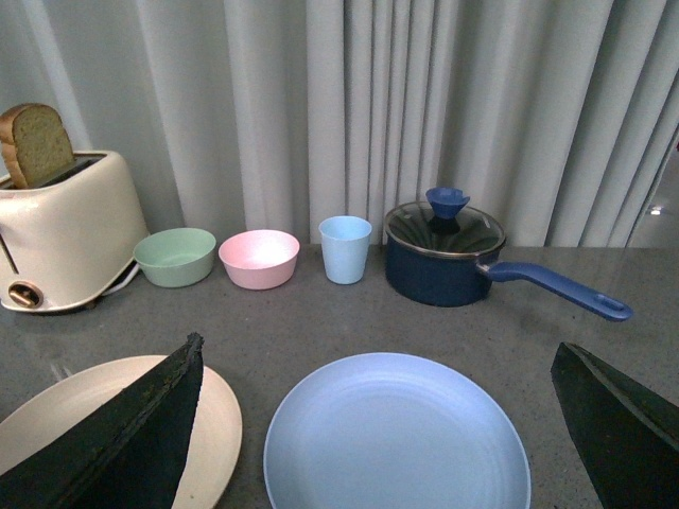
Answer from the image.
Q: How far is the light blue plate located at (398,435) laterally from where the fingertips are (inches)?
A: 1.8 in right or so.
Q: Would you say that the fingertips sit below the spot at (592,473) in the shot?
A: No.
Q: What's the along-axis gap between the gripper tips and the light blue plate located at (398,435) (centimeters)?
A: 18.3 cm.
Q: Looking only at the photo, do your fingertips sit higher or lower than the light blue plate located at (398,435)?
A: In the photo, the fingertips appear higher than the light blue plate located at (398,435).
